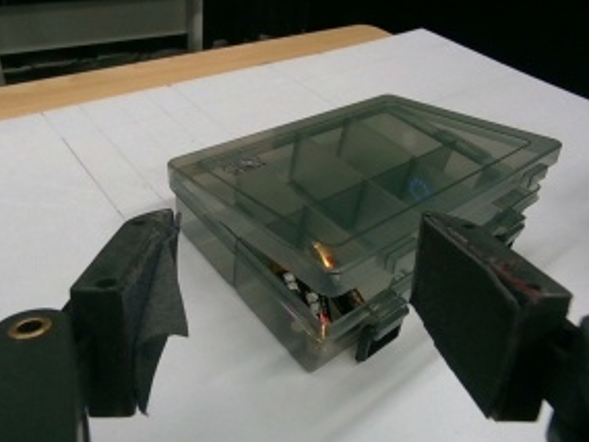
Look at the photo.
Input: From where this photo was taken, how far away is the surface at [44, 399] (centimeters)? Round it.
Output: 5 cm
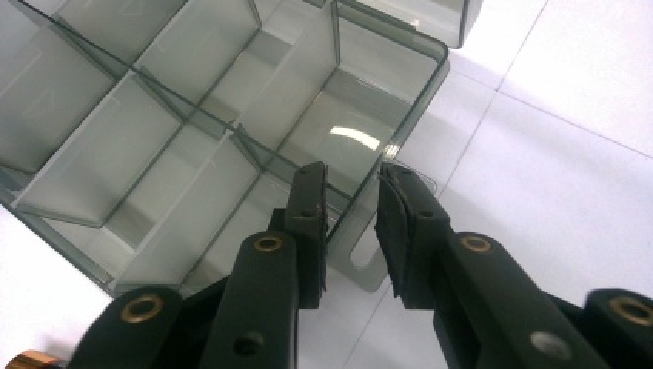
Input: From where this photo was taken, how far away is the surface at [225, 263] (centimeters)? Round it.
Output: 14 cm
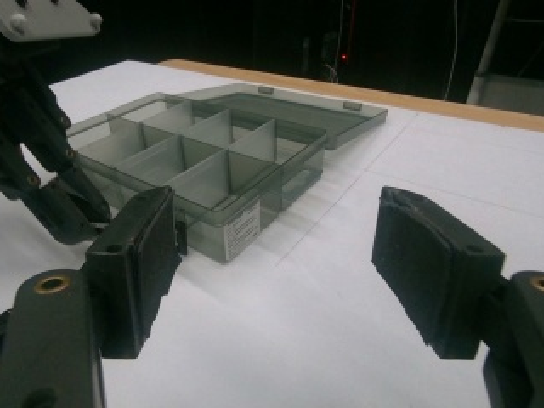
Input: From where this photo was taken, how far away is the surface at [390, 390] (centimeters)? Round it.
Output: 16 cm
